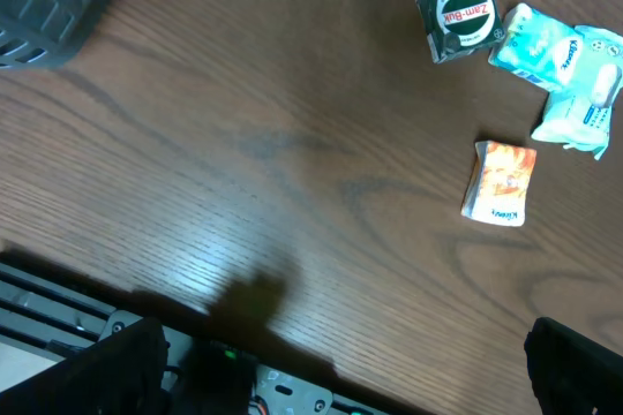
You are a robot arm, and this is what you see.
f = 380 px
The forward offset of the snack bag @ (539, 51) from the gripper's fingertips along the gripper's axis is 296 mm.
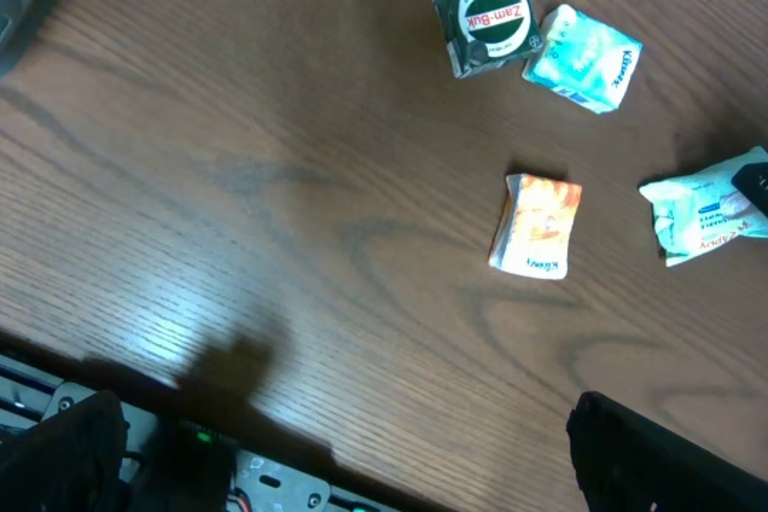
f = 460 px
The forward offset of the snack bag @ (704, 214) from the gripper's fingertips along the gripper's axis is 285 mm.
